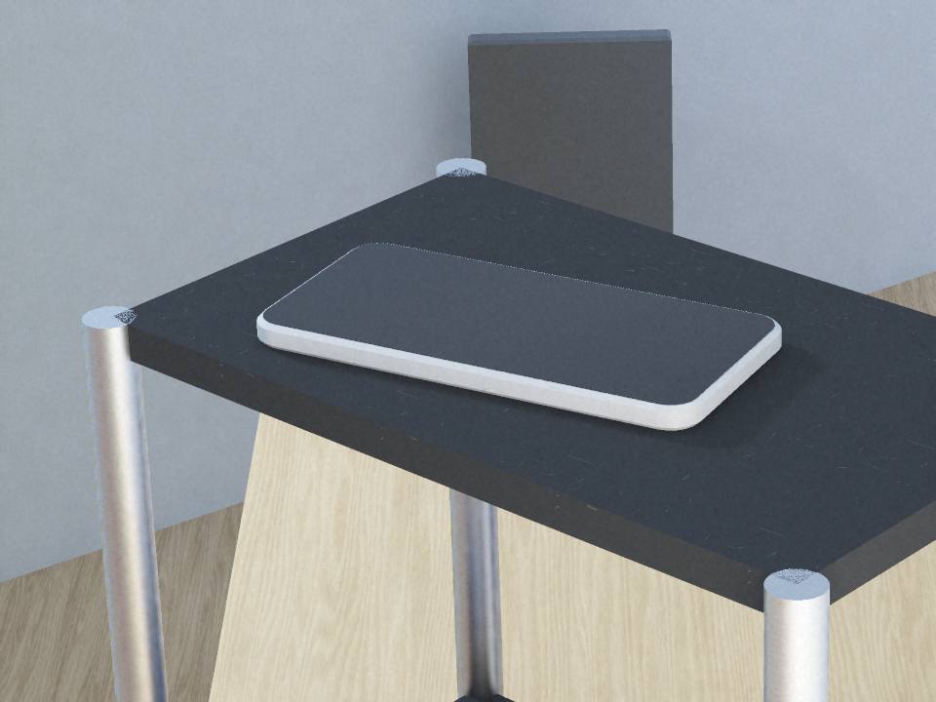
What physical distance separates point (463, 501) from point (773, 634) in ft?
1.113

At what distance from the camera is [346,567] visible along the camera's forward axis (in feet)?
5.961

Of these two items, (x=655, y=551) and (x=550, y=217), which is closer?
(x=655, y=551)

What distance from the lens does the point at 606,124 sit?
381.8cm

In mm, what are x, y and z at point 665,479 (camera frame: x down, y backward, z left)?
(36, -948, -56)

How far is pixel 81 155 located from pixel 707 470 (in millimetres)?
2728

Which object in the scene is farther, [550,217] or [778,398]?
[550,217]

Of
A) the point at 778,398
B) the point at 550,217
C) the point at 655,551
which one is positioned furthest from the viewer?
the point at 550,217

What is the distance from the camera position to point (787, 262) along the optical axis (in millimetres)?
4290

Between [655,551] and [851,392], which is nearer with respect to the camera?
[655,551]

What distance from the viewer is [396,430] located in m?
0.983

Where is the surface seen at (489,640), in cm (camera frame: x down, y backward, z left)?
(10.8, -124.2, -0.8)

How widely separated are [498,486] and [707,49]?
10.403 ft

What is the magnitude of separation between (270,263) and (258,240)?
270.7cm

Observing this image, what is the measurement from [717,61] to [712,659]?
2.455 metres

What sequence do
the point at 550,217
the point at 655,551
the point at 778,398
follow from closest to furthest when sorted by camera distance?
the point at 655,551 < the point at 778,398 < the point at 550,217

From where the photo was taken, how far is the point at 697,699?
1.678 metres

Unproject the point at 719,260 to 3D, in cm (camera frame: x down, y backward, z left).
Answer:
(-2.9, -108.8, -8.2)

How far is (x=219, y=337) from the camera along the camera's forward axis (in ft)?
3.432

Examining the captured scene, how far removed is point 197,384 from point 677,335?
151 mm

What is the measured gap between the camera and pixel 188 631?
363.6 centimetres

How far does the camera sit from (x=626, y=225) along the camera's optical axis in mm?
1118

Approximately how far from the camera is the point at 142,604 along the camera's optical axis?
3.603 ft
